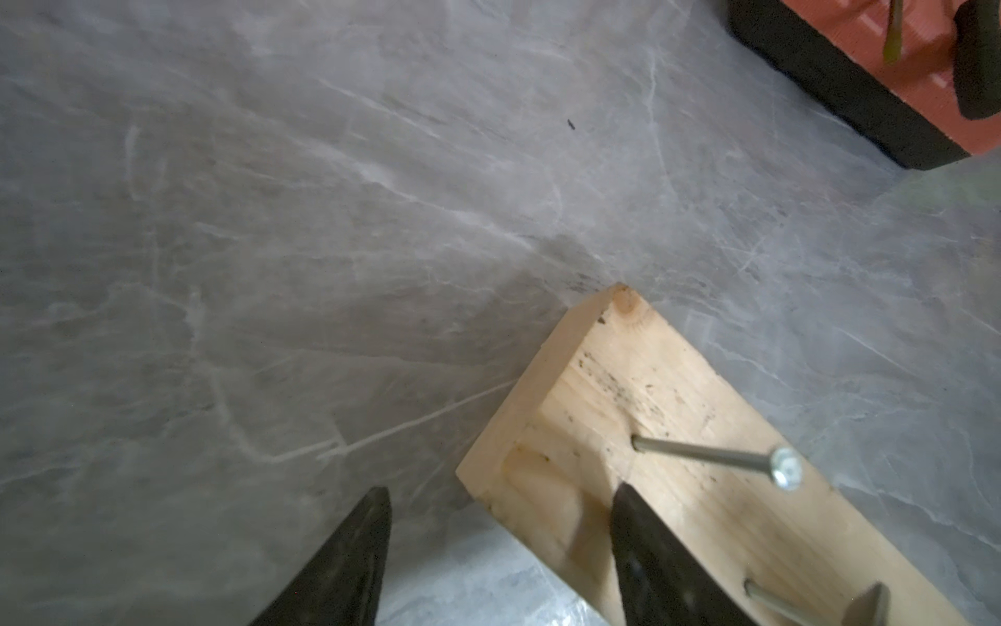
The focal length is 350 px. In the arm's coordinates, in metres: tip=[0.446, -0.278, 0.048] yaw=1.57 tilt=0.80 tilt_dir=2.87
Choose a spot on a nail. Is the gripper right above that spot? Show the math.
Nail: pixel (780, 464)
Going straight down, the gripper lands at: (498, 507)
Offset right in the picture ~ 0.045 m
Offset up in the picture ~ 0.013 m
Picture right, in the arm's axes = (cos(yaw), sin(yaw)) = (cos(1.57), sin(1.57)) = (0.001, 1.000)
Picture up, in the arm's axes = (-sin(yaw), cos(yaw)) = (-1.000, 0.001)
Move = offset right * picture right + offset up * picture up = 0.045 * (0.001, 1.000) + 0.013 * (-1.000, 0.001) = (-0.013, 0.045) m
Target = tip + move = (0.446, -0.278) + (-0.013, 0.045) = (0.433, -0.233) m
Length of the move = sqrt((-0.013)**2 + 0.045**2) = 0.047 m
Lined up (within 0.02 m)? 0.047 >= 0.02, so no
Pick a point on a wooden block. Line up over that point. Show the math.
Wooden block: pixel (617, 376)
Going straight down, the gripper lands at: (498, 507)
Offset right in the picture ~ 0.034 m
Offset up in the picture ~ 0.033 m
Picture right, in the arm's axes = (cos(yaw), sin(yaw)) = (cos(1.57), sin(1.57)) = (0.001, 1.000)
Picture up, in the arm's axes = (-sin(yaw), cos(yaw)) = (-1.000, 0.001)
Move = offset right * picture right + offset up * picture up = 0.034 * (0.001, 1.000) + 0.033 * (-1.000, 0.001) = (-0.033, 0.034) m
Target = tip + move = (0.446, -0.278) + (-0.033, 0.034) = (0.413, -0.244) m
Length of the move = sqrt((-0.033)**2 + 0.034**2) = 0.047 m
Lined up already (within 0.02 m)? 0.047 >= 0.02, so no
